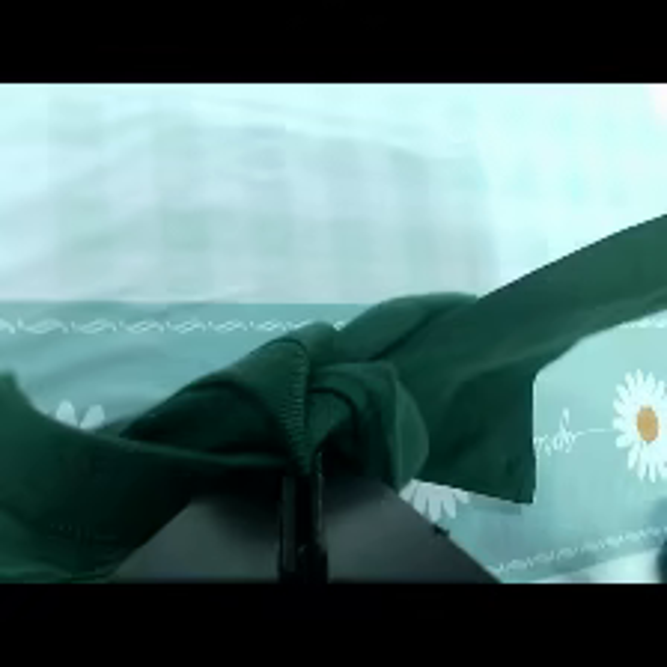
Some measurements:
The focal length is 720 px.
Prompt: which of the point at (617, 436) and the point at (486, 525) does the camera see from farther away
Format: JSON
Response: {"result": "point at (617, 436)"}

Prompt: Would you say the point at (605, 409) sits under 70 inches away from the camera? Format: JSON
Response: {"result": true}

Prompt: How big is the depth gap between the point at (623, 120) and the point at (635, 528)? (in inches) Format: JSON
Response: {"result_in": 4.5}

